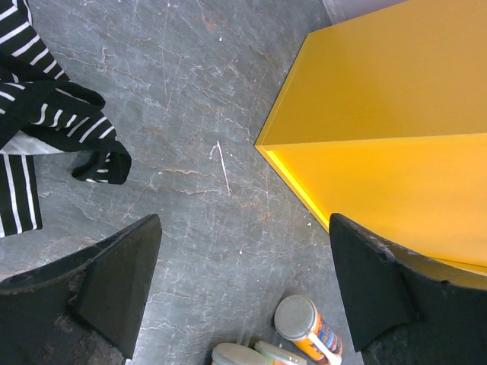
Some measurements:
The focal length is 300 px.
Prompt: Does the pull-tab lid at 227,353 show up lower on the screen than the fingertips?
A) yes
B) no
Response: A

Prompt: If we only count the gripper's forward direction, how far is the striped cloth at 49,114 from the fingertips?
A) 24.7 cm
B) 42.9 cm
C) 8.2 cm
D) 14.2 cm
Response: C

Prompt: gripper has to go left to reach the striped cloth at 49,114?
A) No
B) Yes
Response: B

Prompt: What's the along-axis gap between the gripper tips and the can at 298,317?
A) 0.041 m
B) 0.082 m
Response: A

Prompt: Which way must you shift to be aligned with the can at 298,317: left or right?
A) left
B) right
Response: B

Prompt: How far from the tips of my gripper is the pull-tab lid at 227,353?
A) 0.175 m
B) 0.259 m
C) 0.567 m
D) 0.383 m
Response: B

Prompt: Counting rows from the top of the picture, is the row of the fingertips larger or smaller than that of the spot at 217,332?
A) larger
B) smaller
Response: B

